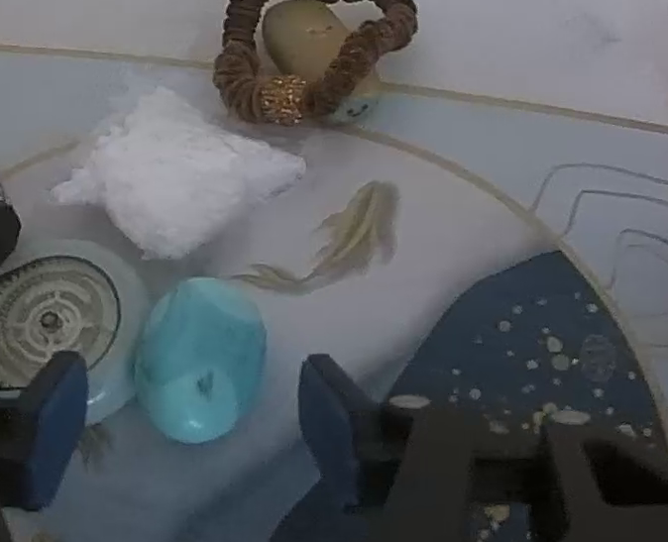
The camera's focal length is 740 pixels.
<question>Tell me the distance from the camera to the spot at pixel (368, 426). (Unit: centimeters)</question>
<answer>10 centimeters or so.</answer>
<question>distance from camera to the spot at pixel (113, 18)? (Unit: centimeters)</question>
<answer>Roughly 26 centimeters.</answer>
<question>How far back from the lens is the spot at pixel (603, 21)? (Unit: centimeters)</question>
<answer>26 centimeters.</answer>
<question>Tell me: the spot at pixel (377, 434) or the spot at pixel (305, 303), which is nearer the camera?</question>
<answer>Going with the spot at pixel (377, 434).</answer>
<question>Please report the distance between the lens and the spot at pixel (104, 297). (Unit: centimeters)</question>
<answer>The spot at pixel (104, 297) sits about 18 centimeters away.</answer>
<question>Is the spot at pixel (129, 199) less than 9 centimeters from the camera? Return a boolean.</question>
<answer>False</answer>
